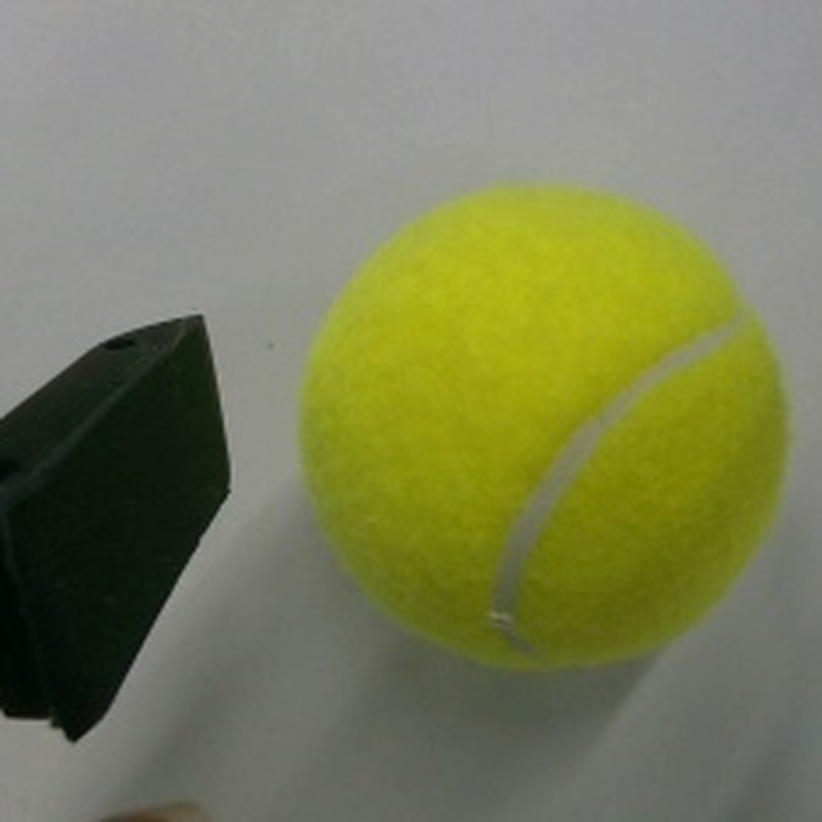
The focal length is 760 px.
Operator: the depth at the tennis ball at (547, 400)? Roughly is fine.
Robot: 8 centimeters.
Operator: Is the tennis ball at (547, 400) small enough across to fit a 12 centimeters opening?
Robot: Yep.
